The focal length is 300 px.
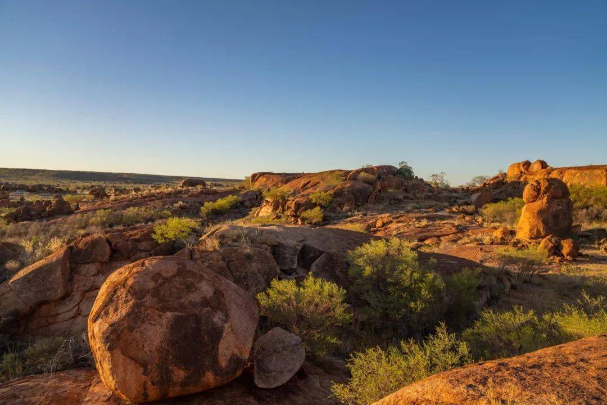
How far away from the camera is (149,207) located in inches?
824

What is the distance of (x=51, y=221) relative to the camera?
16.5 metres

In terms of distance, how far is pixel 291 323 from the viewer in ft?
16.5

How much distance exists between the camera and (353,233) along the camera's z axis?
9797mm

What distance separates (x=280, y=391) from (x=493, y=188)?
28.4 metres

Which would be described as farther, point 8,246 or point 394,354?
point 8,246

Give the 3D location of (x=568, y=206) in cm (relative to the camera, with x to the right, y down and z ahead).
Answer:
(1131, 16, 1278)

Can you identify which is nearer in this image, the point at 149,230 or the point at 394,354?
the point at 394,354

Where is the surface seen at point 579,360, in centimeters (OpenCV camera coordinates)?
(223, 128, 242)

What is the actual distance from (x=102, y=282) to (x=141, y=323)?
374 cm

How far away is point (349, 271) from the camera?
686 centimetres

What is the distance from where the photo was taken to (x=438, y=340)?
154 inches

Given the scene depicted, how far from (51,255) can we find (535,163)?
37280 millimetres

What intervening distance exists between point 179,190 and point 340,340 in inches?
1067

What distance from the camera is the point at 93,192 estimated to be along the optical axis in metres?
29.9

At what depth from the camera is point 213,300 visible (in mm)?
3879

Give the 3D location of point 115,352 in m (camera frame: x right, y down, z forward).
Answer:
(-2.09, 1.67, 3.33)

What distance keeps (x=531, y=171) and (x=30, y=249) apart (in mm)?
37082

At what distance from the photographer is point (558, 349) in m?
2.74

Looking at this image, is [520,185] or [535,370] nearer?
[535,370]

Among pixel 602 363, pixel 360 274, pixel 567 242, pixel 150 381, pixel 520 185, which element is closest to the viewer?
pixel 602 363

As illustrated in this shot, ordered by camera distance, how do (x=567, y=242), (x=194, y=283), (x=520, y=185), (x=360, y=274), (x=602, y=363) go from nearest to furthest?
(x=602, y=363), (x=194, y=283), (x=360, y=274), (x=567, y=242), (x=520, y=185)

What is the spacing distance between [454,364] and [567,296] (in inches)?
262
